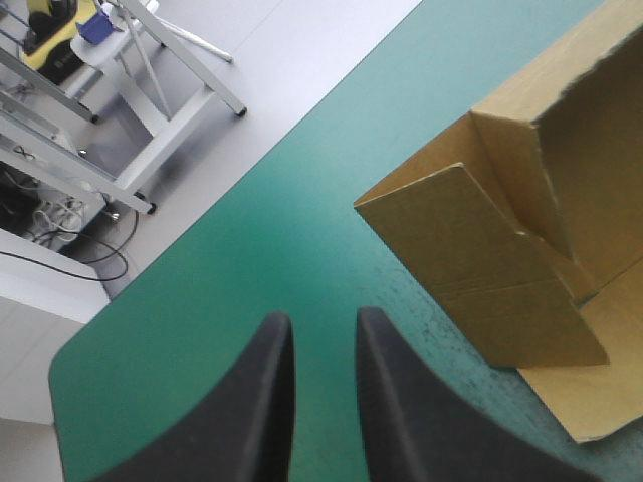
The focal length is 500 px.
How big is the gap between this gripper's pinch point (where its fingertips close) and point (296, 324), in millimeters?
411

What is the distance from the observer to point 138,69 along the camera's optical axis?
272.2 cm

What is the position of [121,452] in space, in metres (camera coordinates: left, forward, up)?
(0.219, 0.560, -0.264)

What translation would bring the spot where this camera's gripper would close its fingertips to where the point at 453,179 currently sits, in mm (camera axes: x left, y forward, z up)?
(-72, 149, 51)

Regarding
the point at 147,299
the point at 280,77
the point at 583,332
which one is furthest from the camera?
the point at 280,77

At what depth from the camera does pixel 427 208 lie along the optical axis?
292mm

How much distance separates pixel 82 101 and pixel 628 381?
3.224 metres

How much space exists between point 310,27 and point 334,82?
0.426 m

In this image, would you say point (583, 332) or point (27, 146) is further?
point (27, 146)

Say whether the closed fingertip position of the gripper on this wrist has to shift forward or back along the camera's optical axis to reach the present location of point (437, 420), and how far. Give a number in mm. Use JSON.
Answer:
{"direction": "back", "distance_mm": 48}

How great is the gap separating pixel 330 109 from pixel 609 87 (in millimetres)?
368

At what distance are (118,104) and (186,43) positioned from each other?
0.590 meters

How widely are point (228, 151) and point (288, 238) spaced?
62.42 inches

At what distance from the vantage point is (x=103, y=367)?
639 mm

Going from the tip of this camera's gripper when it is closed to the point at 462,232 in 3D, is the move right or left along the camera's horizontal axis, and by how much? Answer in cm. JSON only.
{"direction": "right", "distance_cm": 8.5}

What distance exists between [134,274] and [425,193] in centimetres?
195.4

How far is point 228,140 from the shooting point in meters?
2.139

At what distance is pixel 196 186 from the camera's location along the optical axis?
6.917ft

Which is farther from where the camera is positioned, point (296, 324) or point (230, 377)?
point (296, 324)

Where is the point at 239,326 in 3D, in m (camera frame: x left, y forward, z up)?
(0.088, 0.558, -0.125)

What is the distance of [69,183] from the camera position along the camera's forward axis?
210.4cm

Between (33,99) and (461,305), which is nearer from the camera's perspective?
(461,305)

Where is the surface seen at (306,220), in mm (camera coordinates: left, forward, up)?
(13, 582, -5)

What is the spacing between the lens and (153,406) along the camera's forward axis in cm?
56.7

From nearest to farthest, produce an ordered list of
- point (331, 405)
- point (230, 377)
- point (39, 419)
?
1. point (230, 377)
2. point (331, 405)
3. point (39, 419)

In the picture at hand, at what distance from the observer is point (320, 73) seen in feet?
6.634

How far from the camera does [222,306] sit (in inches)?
23.00
